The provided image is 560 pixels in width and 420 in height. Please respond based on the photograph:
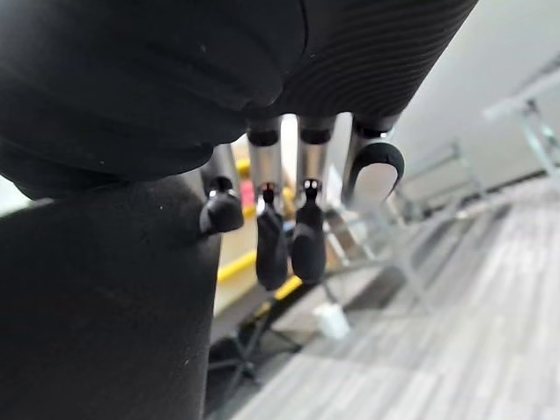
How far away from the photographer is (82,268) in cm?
7.5

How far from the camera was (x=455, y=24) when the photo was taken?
7.2 cm

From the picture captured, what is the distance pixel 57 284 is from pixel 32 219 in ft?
0.07

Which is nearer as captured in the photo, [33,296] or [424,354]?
[33,296]

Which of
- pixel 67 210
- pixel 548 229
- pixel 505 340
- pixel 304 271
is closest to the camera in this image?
pixel 67 210

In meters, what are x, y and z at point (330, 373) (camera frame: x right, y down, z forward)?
(0.219, 0.712, 1.125)

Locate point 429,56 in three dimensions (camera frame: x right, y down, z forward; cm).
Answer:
(4.2, -4.3, 7.7)

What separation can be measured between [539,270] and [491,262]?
0.25m

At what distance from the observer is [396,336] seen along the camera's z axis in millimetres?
1139

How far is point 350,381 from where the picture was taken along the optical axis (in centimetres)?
101.8

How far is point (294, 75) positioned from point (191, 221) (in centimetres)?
6.7

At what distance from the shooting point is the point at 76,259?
0.07m

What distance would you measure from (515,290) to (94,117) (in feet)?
4.61

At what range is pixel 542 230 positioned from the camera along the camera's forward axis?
1346mm

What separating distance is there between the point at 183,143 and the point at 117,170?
0.02m

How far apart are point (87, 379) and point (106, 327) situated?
0.01 metres

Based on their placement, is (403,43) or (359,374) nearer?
(403,43)

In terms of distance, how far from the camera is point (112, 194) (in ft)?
0.22

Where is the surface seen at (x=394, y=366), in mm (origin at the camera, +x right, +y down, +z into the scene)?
(425, 586, 974)

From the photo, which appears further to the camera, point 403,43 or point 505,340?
point 505,340

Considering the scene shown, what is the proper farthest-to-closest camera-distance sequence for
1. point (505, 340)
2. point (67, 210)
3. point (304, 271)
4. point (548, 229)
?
point (548, 229)
point (505, 340)
point (304, 271)
point (67, 210)

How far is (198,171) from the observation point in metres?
0.11

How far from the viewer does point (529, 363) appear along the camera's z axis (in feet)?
2.32
